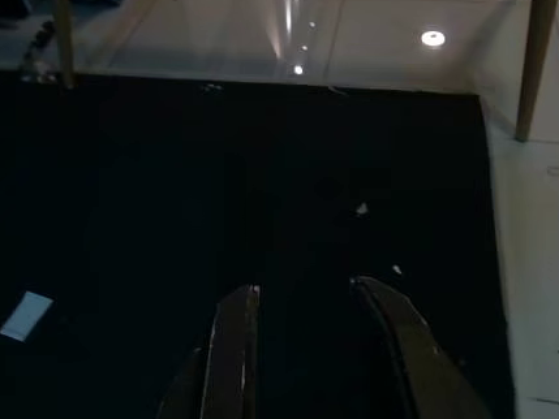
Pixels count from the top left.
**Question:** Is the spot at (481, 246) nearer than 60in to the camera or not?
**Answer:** yes

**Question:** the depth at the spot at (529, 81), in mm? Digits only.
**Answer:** 1010

